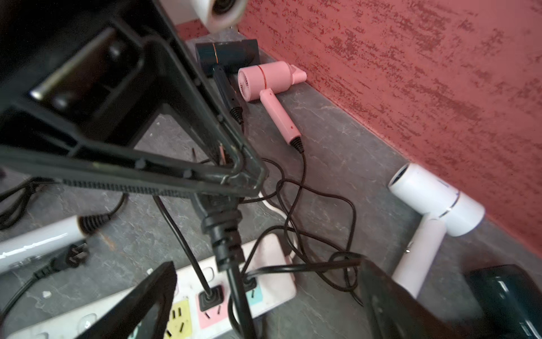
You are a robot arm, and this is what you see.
* **required lateral move for the black moulded plug at x=222, y=235:** left
* **sideways and up-down gripper shift to the long white pastel-socketed power strip at x=277, y=289:** right by 1.1 centimeters, then down by 15.0 centimeters
* **planar fingertip move to the pink T-shaped blow dryer at x=270, y=77:** right by 0.1 centimeters, then up by 6.4 centimeters
* **jaw tips to the long white pastel-socketed power strip at x=277, y=289 forward along the approach axis:** 8.8 centimeters
* **wrist frame vert delta from the gripper axis to the black moulded plug at x=222, y=235:** up by 3.3 centimeters
